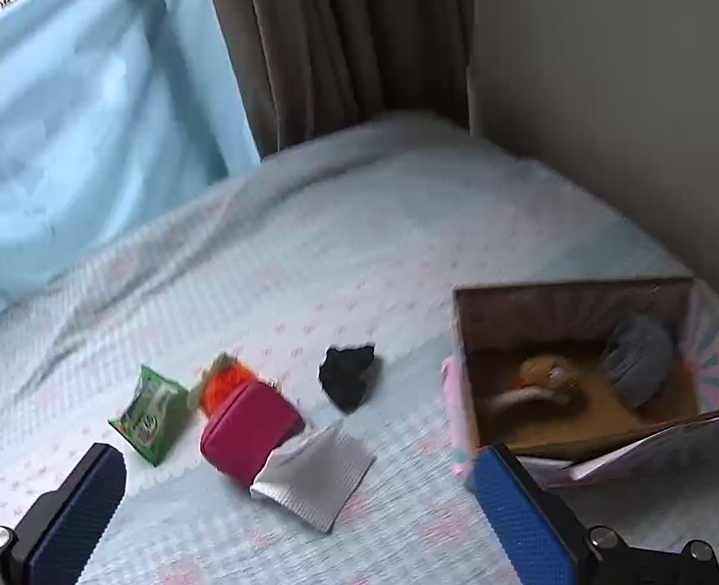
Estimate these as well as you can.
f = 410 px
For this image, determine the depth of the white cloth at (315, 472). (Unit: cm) around 36.1 centimetres
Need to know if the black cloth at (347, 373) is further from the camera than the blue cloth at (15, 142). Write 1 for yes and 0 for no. 0
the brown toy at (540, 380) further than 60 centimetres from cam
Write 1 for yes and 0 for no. 0
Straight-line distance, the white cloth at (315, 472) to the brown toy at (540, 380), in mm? around 241 millimetres
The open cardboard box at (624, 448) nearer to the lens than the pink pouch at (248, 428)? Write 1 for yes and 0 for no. 1
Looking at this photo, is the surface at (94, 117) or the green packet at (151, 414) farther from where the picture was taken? the surface at (94, 117)
